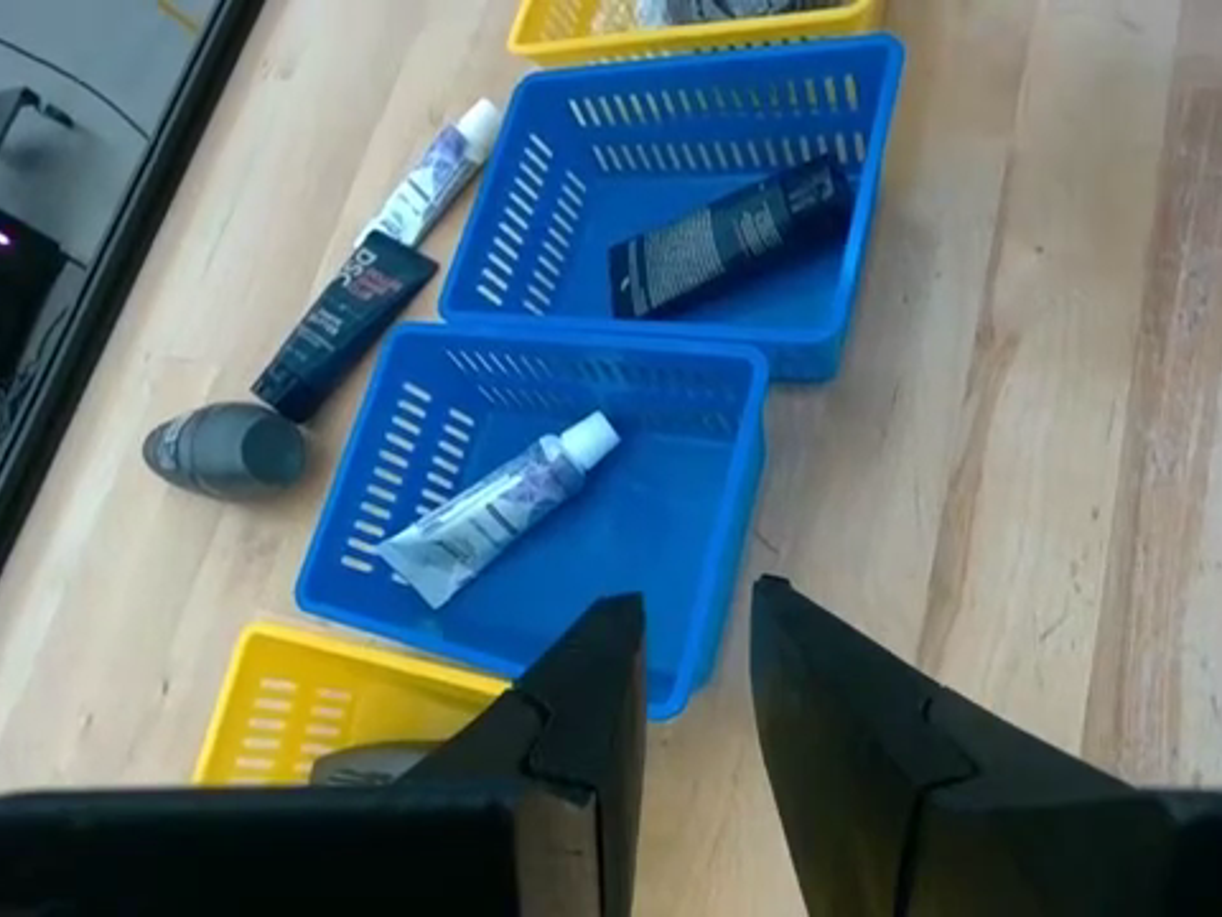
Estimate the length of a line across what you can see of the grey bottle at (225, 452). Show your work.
Actual size ≈ 4.4 cm
Opposite edges: (225, 401), (225, 497)
Apparent size = 497 - 401 = 96 px
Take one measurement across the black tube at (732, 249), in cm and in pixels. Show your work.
Actual size ≈ 3.2 cm
Opposite edges: (712, 204), (746, 281)
Apparent size = √((746 - 712)² + (281 - 204)²) = 84 px
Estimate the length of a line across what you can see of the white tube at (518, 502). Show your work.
Actual size ≈ 10.0 cm
Opposite edges: (403, 579), (619, 435)
Apparent size = √((619 - 403)² + (579 - 435)²) = 260 px
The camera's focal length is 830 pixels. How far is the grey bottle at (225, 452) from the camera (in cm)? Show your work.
Depth = focal length × actual size / apparent size = 830 × 4.4 / 96 = 38.0 cm
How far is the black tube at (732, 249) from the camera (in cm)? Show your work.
Depth = focal length × actual size / apparent size = 830 × 3.2 / 84 = 31.6 cm
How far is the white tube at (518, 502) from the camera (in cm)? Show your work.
Depth = focal length × actual size / apparent size = 830 × 10.0 / 260 = 31.9 cm
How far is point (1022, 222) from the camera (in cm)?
28.6
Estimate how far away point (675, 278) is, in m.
0.321
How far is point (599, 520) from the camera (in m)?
0.313
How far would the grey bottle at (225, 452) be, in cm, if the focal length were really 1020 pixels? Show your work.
Depth = focal length × actual size / apparent size = 1020 × 4.4 / 96 = 46.8 cm
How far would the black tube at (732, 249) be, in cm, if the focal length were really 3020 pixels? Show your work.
Depth = focal length × actual size / apparent size = 3020 × 3.2 / 84 = 115.0 cm
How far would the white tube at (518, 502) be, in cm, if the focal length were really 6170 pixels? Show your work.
Depth = focal length × actual size / apparent size = 6170 × 10.0 / 260 = 237.3 cm
